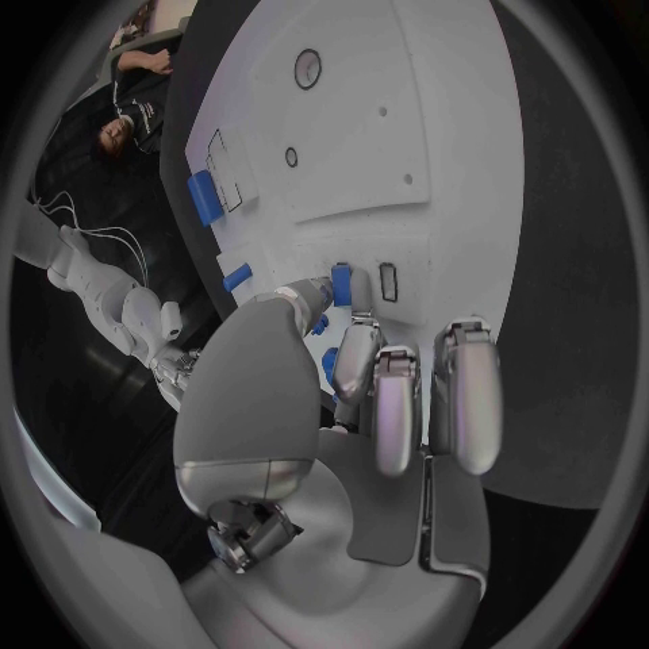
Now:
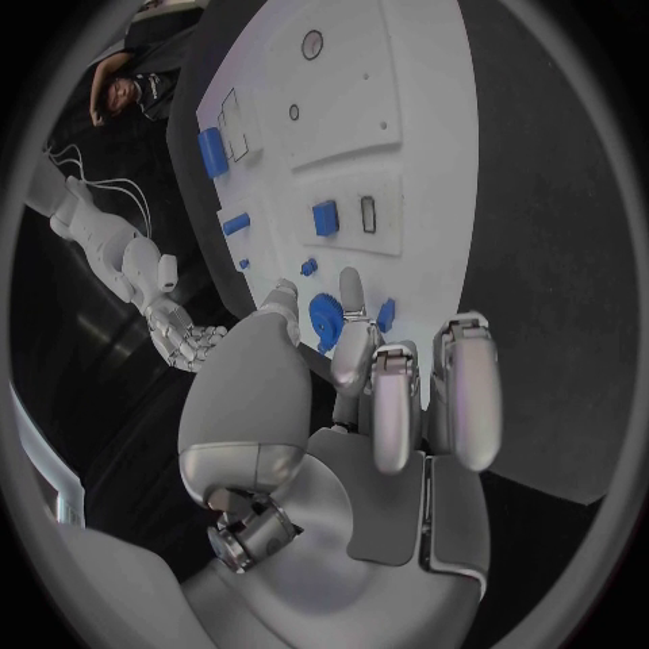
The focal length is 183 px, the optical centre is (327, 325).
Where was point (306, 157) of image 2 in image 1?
[310, 212]
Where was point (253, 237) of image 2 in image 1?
[257, 287]
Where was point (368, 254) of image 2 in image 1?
[387, 318]
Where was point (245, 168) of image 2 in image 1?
[241, 215]
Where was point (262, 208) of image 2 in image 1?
[264, 260]
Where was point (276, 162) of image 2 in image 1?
[275, 212]
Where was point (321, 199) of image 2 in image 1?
[331, 260]
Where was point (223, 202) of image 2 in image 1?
[222, 247]
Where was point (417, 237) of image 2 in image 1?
[444, 305]
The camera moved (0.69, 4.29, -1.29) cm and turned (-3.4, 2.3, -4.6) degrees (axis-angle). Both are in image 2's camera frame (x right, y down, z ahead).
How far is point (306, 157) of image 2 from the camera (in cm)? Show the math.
Match in image 1: (310, 212)
Lens distortion: too large to triangulate
Estimated depth ≈ 13.7 cm
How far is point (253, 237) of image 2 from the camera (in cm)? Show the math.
Match in image 1: (257, 287)
Lens distortion: too large to triangulate
Estimated depth ≈ 25.0 cm
